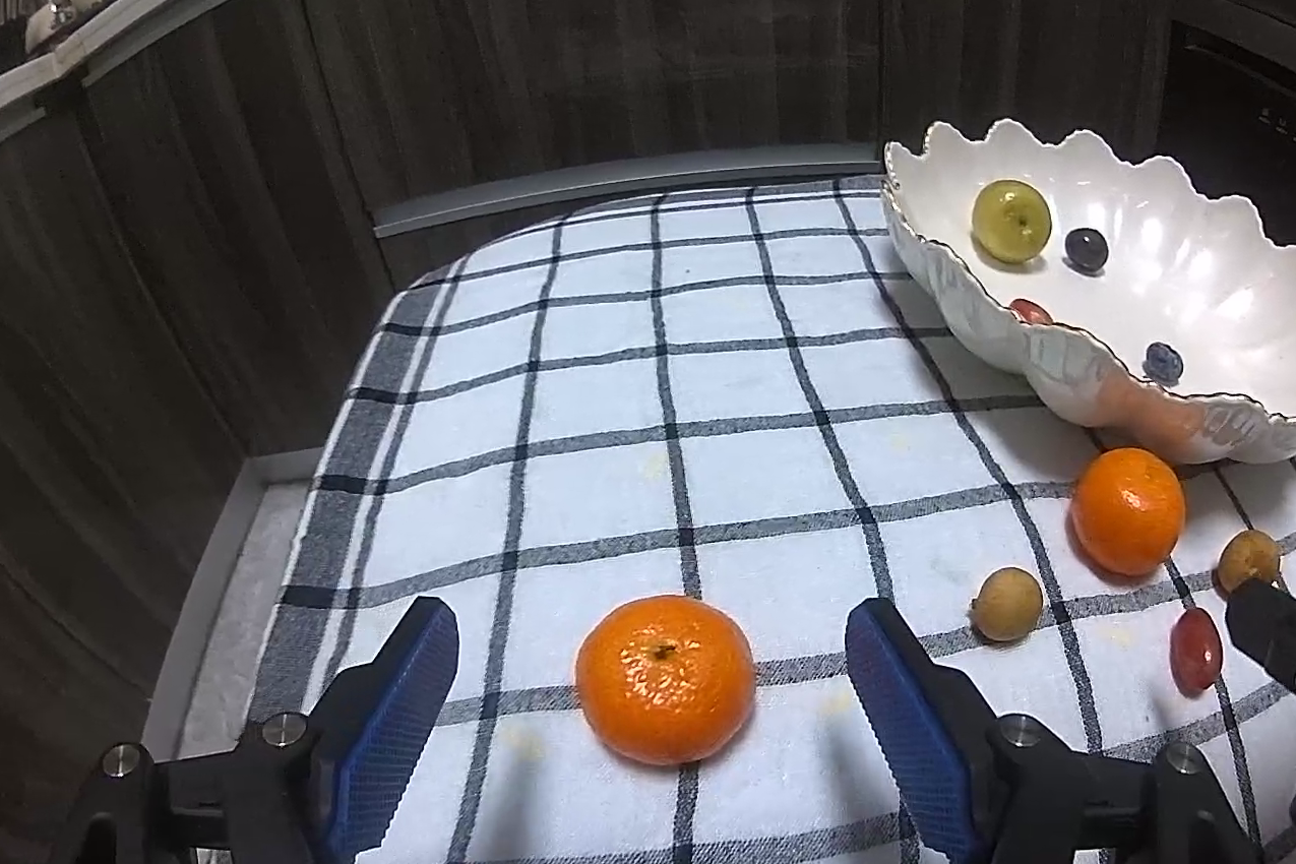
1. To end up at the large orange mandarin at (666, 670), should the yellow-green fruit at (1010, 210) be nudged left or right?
Left.
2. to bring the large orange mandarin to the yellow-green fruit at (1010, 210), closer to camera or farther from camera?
Farther.
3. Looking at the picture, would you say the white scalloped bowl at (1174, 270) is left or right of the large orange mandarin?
Right.
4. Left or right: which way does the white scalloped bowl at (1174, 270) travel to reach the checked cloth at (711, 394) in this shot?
Left.
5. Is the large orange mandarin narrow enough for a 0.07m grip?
Yes.
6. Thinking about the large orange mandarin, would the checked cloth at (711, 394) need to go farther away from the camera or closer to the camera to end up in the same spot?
Closer.
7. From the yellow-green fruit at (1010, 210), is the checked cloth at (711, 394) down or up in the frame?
Down.
